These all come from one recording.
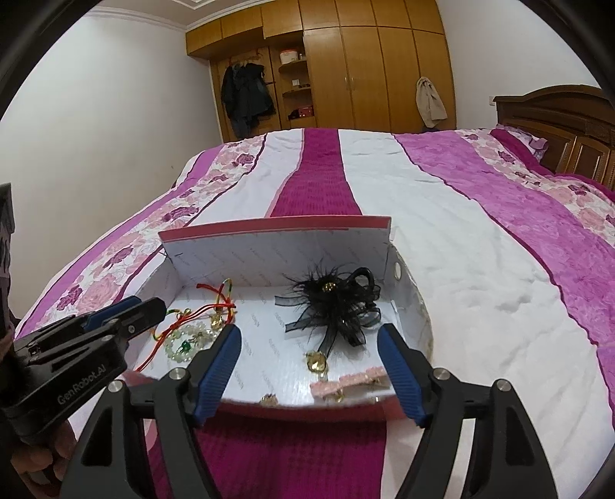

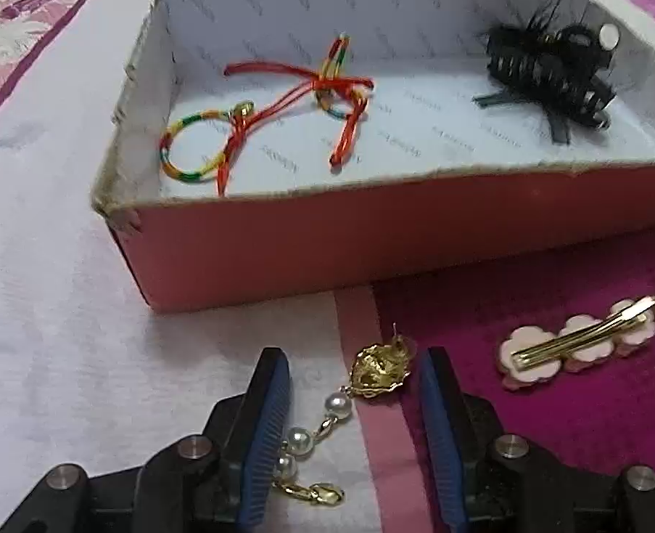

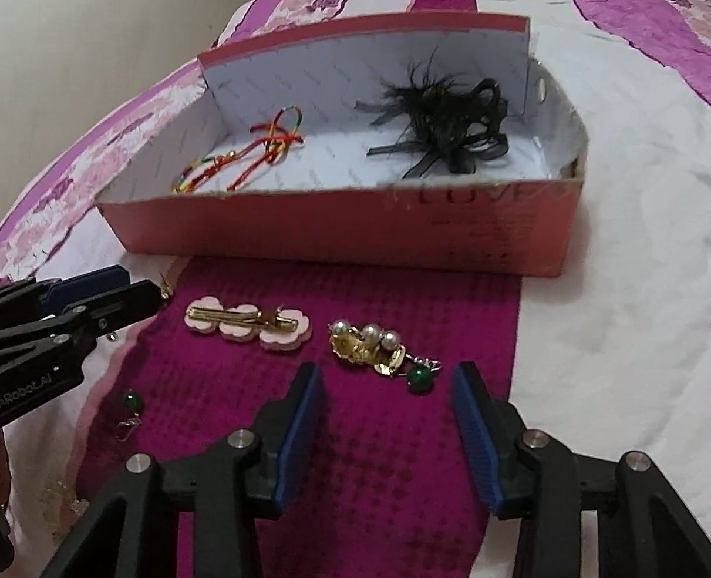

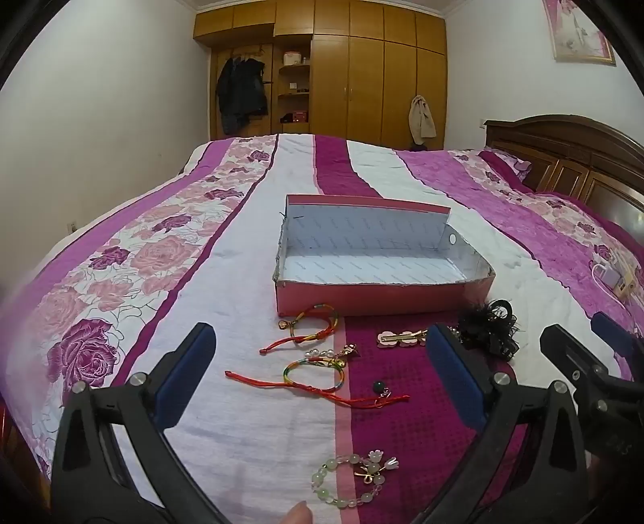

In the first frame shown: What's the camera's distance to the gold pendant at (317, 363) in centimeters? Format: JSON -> {"result_cm": 17.8}
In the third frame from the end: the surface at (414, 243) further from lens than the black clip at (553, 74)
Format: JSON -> {"result": false}
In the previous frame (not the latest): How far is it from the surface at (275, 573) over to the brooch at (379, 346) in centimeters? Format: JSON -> {"result_cm": 9.0}
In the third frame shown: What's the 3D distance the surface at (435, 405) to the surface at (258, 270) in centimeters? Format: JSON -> {"result_cm": 10.6}
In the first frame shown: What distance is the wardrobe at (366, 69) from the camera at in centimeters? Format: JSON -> {"result_cm": 172.4}
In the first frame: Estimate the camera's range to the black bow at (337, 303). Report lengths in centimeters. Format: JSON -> {"result_cm": 19.3}
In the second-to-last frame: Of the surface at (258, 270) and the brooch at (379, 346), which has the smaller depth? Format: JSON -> {"result": "brooch at (379, 346)"}
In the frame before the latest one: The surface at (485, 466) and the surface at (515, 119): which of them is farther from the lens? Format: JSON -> {"result": "surface at (515, 119)"}
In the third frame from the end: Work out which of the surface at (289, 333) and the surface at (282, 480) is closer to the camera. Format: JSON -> {"result": "surface at (282, 480)"}
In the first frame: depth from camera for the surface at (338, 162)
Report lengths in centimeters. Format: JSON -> {"result_cm": 85.0}
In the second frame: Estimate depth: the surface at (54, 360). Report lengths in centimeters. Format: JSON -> {"result_cm": 11.9}
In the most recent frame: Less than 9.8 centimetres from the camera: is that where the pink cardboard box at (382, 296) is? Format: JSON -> {"result": false}
